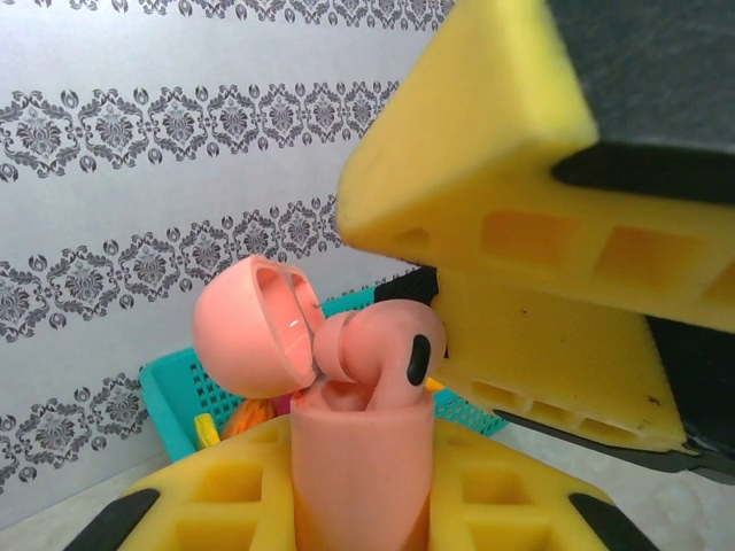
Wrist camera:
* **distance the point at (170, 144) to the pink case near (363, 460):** 464 millimeters.
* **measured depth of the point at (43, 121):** 383 millimeters.
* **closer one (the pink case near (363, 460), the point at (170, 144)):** The pink case near (363, 460).
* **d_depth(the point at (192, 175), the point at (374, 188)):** 411 millimeters.
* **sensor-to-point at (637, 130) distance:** 34 millimeters.
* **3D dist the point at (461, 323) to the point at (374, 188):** 44 millimeters.
